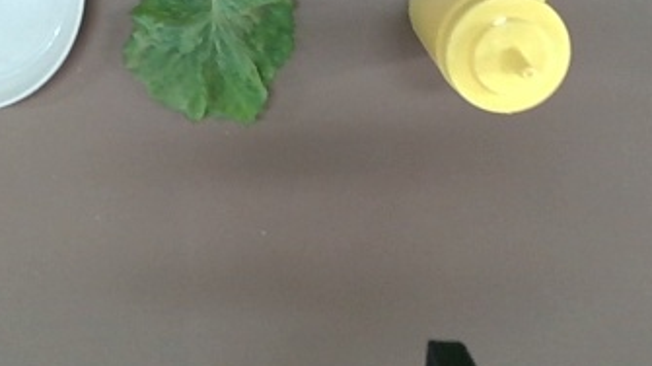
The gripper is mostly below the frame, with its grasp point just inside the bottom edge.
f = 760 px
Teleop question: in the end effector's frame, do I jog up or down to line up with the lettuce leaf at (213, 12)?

up

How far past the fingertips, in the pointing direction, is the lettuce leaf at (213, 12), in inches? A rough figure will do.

15

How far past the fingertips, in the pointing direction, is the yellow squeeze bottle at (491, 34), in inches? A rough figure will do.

8

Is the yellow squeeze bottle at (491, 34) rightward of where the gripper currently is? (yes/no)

Yes

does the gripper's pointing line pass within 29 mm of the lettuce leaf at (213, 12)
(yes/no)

No

